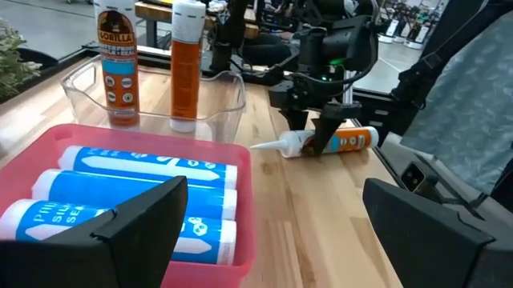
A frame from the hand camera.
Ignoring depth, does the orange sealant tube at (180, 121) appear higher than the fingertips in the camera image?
yes
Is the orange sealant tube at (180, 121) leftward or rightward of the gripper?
left
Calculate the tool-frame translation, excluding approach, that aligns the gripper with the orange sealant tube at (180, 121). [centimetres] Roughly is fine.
12cm to the left and 4cm down
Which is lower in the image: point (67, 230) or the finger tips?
point (67, 230)
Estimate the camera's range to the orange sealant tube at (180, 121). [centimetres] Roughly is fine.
37cm
